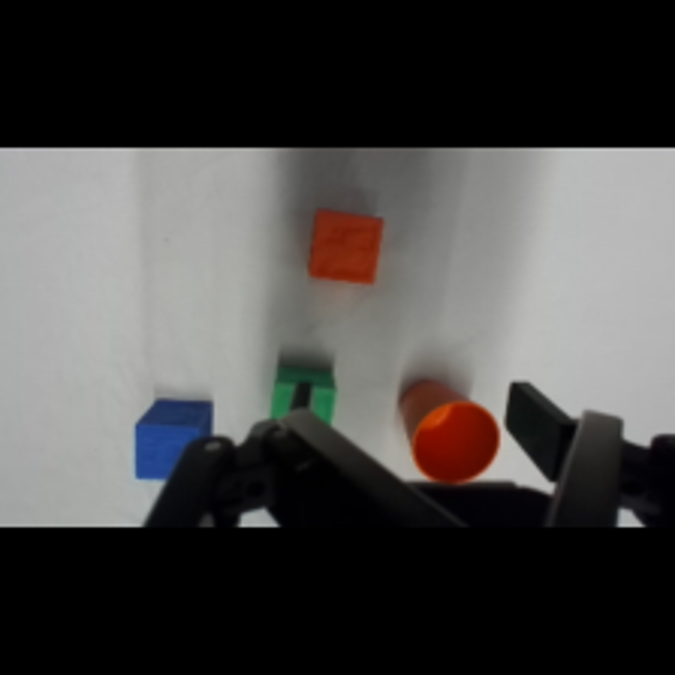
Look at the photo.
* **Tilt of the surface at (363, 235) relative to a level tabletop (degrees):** 5
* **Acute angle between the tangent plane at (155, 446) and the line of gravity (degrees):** 89
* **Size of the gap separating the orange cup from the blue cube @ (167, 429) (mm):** 181
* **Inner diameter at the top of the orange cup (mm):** 74
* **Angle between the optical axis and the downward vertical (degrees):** 14
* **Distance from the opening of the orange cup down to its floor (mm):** 73
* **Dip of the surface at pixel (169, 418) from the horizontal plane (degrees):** 86
